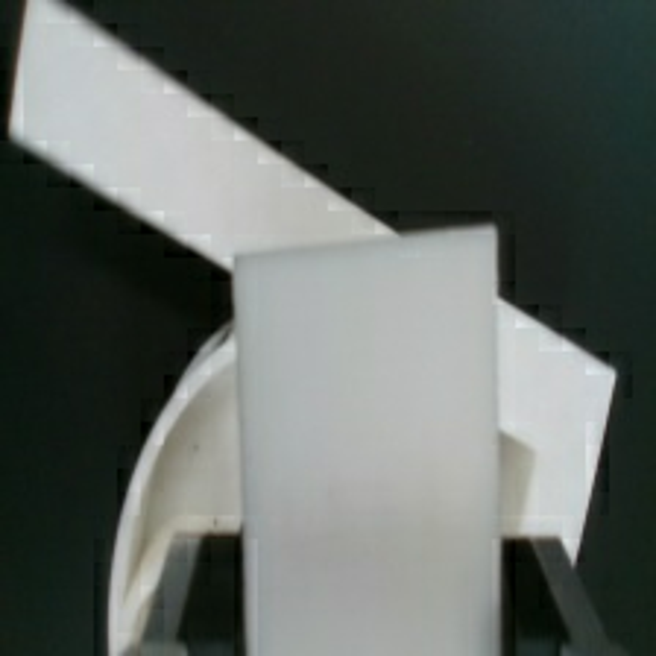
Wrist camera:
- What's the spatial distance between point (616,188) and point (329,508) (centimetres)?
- Around 14.2 centimetres, point to point.
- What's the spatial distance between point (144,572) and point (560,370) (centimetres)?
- Around 12.4 centimetres, point to point.
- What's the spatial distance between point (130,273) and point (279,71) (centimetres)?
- Around 6.0 centimetres, point to point.
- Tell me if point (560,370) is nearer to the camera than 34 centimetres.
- Yes.
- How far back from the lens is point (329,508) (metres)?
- Approximately 0.070 metres.
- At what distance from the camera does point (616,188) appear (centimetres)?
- Depth: 16.2 centimetres.
